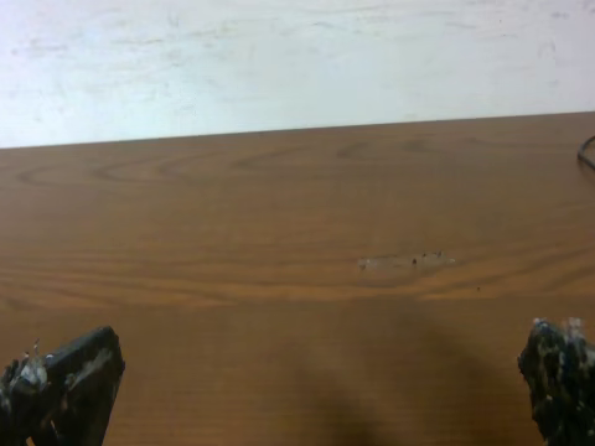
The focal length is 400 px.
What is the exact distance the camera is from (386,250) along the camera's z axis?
35.5 cm

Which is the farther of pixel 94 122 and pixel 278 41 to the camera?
pixel 94 122

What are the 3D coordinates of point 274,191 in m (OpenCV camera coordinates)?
(-0.026, -0.036, 0.461)

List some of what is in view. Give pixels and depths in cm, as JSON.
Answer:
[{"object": "small pale scuff", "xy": [403, 262], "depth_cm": 34.0}]

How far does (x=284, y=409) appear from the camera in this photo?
24.7cm

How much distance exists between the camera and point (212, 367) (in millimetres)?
279

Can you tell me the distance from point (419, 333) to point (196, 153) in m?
0.411

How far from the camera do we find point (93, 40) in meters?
0.556

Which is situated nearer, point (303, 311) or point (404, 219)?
point (303, 311)

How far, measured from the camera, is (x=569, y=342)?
0.253 feet

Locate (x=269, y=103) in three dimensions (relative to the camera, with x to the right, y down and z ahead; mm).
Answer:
(-40, -174, 588)

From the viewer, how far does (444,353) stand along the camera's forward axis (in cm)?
26.3

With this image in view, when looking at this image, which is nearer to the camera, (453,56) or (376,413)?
(376,413)

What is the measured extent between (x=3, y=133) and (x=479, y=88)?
28.69 inches

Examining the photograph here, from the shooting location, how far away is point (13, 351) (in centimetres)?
31.2

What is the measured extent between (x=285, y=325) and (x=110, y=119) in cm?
48.3

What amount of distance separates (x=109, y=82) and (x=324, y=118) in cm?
31.4

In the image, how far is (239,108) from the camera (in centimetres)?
59.5
